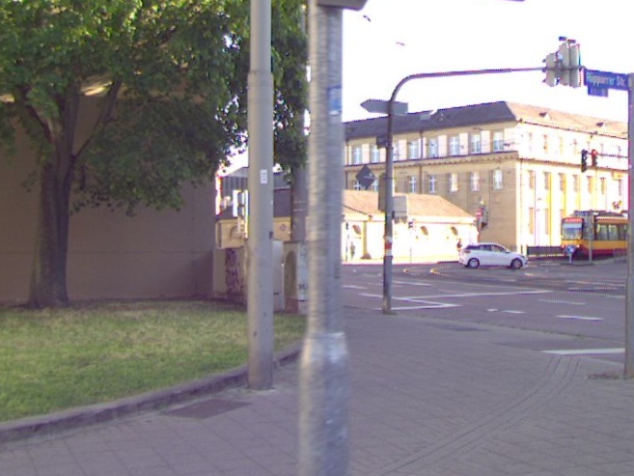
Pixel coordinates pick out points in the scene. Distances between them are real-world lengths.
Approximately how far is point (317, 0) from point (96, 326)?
1254cm

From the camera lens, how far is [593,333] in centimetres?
1607

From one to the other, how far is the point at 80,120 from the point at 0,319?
8.06m

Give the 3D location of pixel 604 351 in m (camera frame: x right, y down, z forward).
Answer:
(3.89, 1.49, 12.90)

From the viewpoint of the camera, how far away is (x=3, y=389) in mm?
9099

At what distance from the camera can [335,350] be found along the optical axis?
12920 millimetres

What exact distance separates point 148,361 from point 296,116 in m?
9.68

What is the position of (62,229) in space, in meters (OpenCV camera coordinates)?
(-5.14, -0.17, 19.45)

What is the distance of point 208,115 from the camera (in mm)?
17953

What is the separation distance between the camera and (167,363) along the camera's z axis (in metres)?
11.0

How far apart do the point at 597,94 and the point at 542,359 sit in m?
3.33

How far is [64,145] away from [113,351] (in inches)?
327

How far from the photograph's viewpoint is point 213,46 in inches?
586

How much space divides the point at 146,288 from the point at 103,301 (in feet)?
11.5

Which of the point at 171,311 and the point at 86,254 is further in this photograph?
the point at 86,254

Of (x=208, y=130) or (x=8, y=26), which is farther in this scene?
(x=208, y=130)

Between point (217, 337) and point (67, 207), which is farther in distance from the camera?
point (67, 207)

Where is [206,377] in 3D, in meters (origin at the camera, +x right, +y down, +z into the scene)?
(-1.14, 1.38, 9.91)

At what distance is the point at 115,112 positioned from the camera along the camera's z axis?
19.1m

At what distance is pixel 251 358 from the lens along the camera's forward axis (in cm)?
1004

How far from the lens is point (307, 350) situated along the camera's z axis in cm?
1276

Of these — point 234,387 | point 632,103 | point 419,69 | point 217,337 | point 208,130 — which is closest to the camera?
point 234,387

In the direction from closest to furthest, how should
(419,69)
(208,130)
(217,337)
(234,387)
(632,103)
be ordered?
(234,387) → (632,103) → (217,337) → (208,130) → (419,69)
